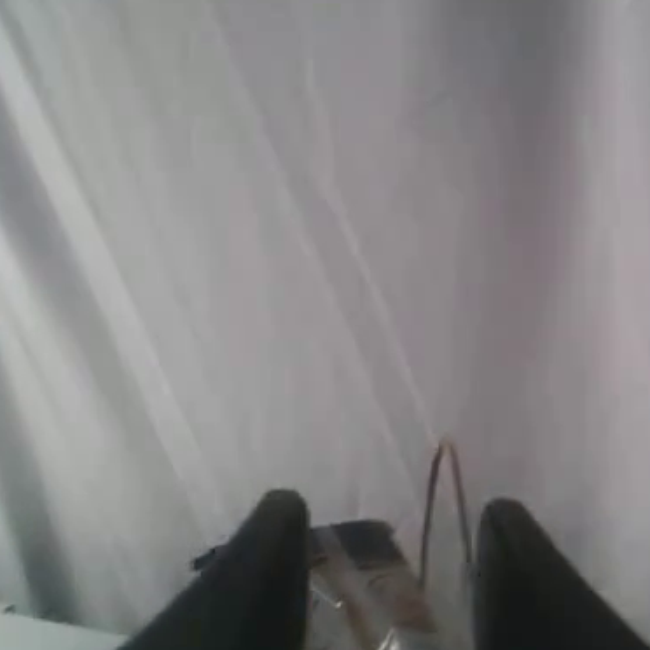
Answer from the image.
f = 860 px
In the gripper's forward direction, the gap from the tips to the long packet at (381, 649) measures 155 mm.
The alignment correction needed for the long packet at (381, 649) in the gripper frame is 2 mm to the left and 147 mm down.
